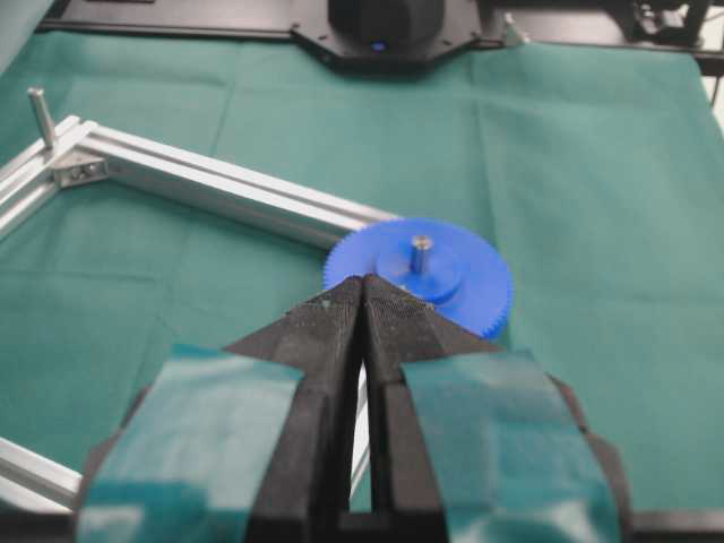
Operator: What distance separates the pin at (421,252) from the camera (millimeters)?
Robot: The camera is 386mm from the pin at (421,252).
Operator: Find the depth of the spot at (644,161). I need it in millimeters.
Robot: Depth: 601mm.
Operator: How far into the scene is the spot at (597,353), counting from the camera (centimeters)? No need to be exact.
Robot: 46cm or so.
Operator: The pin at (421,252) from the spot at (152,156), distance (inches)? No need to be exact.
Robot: I get 10in.
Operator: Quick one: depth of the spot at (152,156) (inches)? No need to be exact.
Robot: Looks like 22in.
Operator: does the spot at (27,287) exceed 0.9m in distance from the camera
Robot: no
